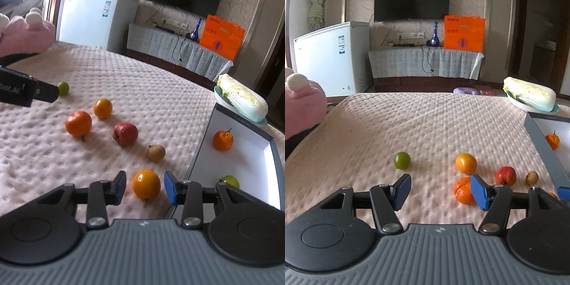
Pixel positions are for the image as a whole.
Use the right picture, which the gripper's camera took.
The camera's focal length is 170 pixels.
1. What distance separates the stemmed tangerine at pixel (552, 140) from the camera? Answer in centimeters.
29.3cm
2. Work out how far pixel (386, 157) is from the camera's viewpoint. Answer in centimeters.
30.5cm
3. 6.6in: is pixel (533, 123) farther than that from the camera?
Yes
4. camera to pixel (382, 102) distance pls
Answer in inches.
20.0in
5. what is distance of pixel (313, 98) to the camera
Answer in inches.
13.5in
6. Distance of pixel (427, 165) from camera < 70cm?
Yes
